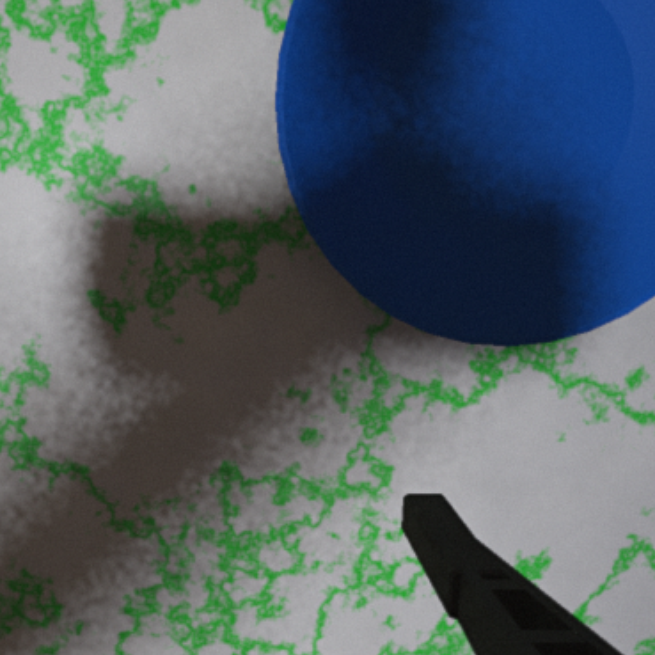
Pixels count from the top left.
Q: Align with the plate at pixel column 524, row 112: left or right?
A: To line up with the plate, the gripper must shift right.
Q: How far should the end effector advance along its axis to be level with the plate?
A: The approach-axis offset between the TCP and the plate is 128 millimetres.
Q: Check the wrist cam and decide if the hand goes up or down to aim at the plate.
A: For pointing at the plate, the required shift in the wrist image is up.
